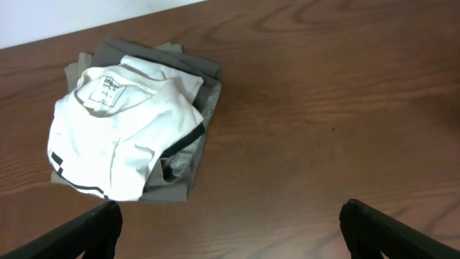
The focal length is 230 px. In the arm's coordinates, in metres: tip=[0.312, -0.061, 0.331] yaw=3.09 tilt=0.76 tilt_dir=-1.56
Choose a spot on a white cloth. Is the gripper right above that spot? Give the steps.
White cloth: pixel (125, 115)
Going straight down, the gripper lands at: (241, 204)
Error right in the picture: about -0.157 m
Error up in the picture: about 0.116 m
Picture right, in the arm's axes = (cos(yaw), sin(yaw)) = (cos(3.09), sin(3.09)) = (-0.999, 0.052)
Picture up, in the arm's axes = (-sin(yaw), cos(yaw)) = (-0.052, -0.999)
Move = error right * picture right + error up * picture up = -0.157 * (-0.999, 0.052) + 0.116 * (-0.052, -0.999) = (0.151, -0.124) m
Target = tip + move = (0.312, -0.061) + (0.151, -0.124) = (0.463, -0.185) m
Length of the move = sqrt(0.151^2 + (-0.124)^2) = 0.195 m
Lined up (within 0.02 m)? 0.195 >= 0.02, so no
